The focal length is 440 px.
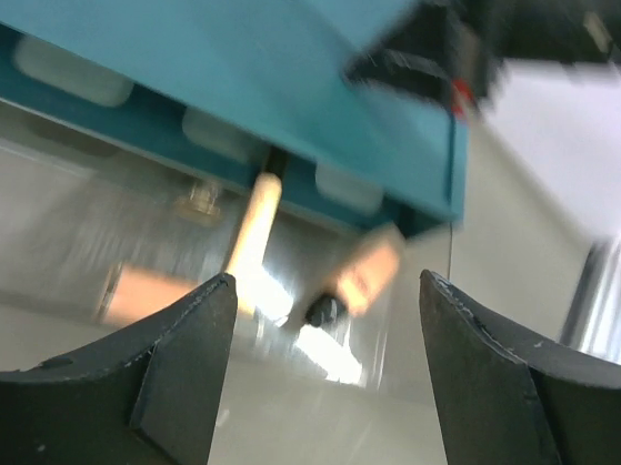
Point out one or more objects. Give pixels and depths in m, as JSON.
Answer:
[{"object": "blurred bottle", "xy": [368, 272], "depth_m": 0.309}]

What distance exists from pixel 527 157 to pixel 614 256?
220 mm

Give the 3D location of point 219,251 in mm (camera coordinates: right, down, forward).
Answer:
(-80, 17, 386)

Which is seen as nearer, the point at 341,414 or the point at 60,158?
the point at 60,158

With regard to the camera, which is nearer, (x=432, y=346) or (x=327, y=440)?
(x=432, y=346)

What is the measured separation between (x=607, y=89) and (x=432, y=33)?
0.430 m

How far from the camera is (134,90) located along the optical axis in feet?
0.997

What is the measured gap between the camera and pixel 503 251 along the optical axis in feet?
1.844

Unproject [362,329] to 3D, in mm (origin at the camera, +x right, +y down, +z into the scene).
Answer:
(52, 96, 432)

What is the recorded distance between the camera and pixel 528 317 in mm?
550

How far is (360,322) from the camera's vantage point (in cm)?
43.3

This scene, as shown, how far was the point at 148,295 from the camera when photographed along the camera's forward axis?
24.0 cm

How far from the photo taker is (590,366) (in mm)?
69

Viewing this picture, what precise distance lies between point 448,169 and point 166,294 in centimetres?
21.4

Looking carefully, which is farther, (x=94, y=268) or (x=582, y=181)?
(x=582, y=181)

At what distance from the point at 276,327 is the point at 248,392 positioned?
59 mm

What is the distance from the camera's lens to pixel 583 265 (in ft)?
2.097

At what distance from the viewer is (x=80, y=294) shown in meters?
0.329
